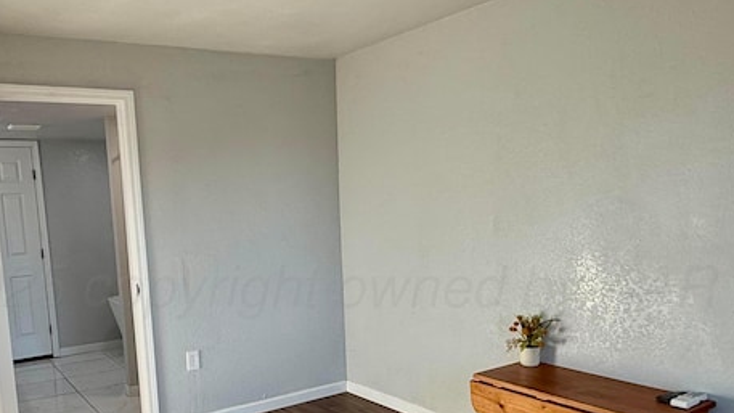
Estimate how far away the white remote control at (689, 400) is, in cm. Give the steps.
Opposite edges: (670, 405), (708, 395)
Real span across the line of sight ≈ 15.5 cm
Span in pixels = √((708 - 670)² + (405 - 395)²) = 39 px
Focal length ≈ 640 px
Depth = focal length × real span / span in pixels = 640 × 15.5 / 39 = 254.4 cm
